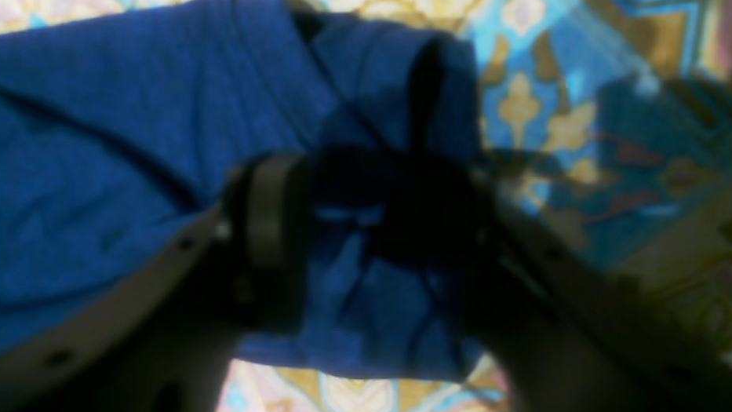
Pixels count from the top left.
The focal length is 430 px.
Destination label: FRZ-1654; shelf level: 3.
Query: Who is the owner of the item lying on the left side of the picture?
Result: The photo cannot show that.
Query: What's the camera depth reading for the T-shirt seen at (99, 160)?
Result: Approximately 0.156 meters
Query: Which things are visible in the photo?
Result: A dark blue piece of fabric, a patterned surface in blue, gold and cream beneath it, and the dark, blurred fingers of a gripper are visible.
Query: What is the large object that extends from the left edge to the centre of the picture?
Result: It is a dark blue piece of fabric, possibly a garment.
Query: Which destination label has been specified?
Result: The specified destination label is FRZ-1654.
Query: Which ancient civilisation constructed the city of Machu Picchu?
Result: The Inca civilisation, in the fifteenth century.
